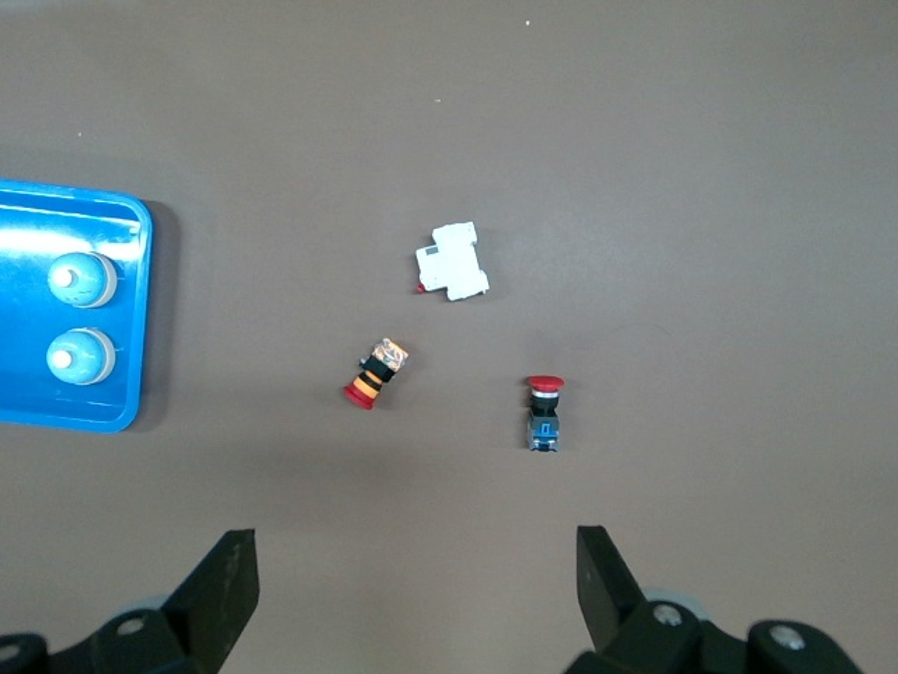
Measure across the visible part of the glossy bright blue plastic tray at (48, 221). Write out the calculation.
Real size ≈ 26.2 cm
Edges: (75, 188), (75, 428)
Size in pixels = 428 − 188 = 240 px
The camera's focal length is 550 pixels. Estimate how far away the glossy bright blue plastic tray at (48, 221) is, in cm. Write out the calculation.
Depth = focal length × real size ÷ size in pixels = 550 × 26.2 ÷ 240 = 60.0 cm
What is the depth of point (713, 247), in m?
0.60
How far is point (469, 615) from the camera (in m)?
0.63
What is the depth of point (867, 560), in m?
0.61
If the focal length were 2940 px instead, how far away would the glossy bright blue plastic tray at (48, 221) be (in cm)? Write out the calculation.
Depth = focal length × real size ÷ size in pixels = 2940 × 26.2 ÷ 240 = 320.9 cm
